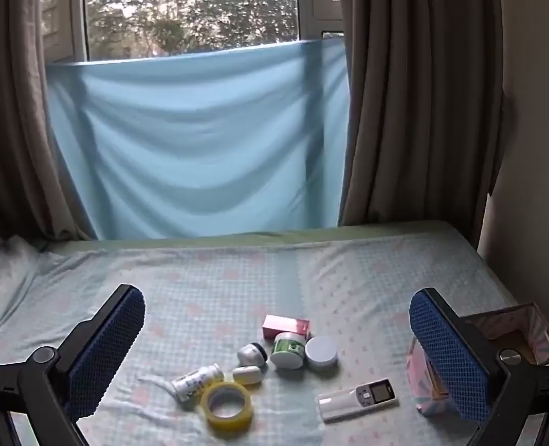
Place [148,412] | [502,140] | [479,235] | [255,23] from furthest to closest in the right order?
[479,235], [255,23], [502,140], [148,412]

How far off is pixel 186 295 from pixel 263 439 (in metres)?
0.467

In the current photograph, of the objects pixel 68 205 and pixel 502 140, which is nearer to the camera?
pixel 502 140

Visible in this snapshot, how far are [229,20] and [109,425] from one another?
4.094ft

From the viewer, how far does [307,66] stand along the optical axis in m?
1.022

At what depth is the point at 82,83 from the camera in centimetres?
99.7

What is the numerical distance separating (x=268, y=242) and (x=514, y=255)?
0.877 metres

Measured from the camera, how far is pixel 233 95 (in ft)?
3.505

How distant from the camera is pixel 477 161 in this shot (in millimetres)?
949

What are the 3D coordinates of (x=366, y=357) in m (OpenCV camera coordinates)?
(0.202, 0.303, 0.640)

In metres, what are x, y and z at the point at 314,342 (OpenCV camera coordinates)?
(0.085, 0.261, 0.651)

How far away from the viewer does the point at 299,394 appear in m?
0.583

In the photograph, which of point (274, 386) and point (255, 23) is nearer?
point (274, 386)

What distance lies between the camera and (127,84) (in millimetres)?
1023

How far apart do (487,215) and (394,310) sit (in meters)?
0.651

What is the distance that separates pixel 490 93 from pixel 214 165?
105.0 cm

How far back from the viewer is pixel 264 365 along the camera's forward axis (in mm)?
654

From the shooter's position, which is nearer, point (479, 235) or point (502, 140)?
point (502, 140)

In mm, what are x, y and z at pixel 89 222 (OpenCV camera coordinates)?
(-857, 12, 1290)

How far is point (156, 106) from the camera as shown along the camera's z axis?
107.4 cm

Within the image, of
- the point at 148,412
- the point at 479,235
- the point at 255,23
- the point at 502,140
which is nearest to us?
the point at 148,412

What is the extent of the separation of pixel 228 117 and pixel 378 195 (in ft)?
1.992

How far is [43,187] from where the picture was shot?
0.943 m
